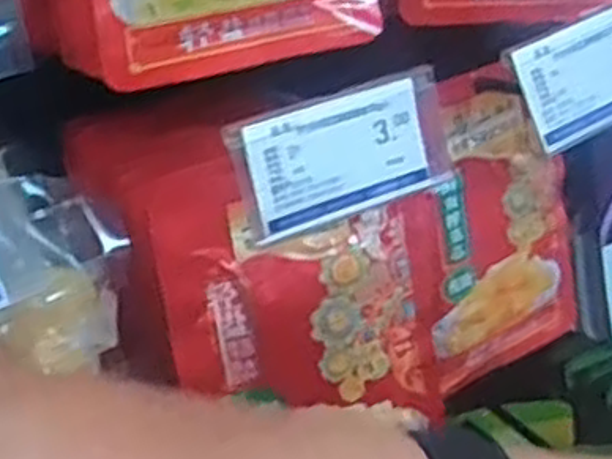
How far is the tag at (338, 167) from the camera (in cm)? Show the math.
Opposite edges: (245, 187), (441, 125)
True span ≈ 7.2 cm
Apparent span = sqrt((441 - 245)^2 + (187 - 125)^2) = 206 px
Focal length ≈ 970 px
Distance from the camera = focal length * true span / apparent span = 970 * 7.2 / 206 = 33.9 cm
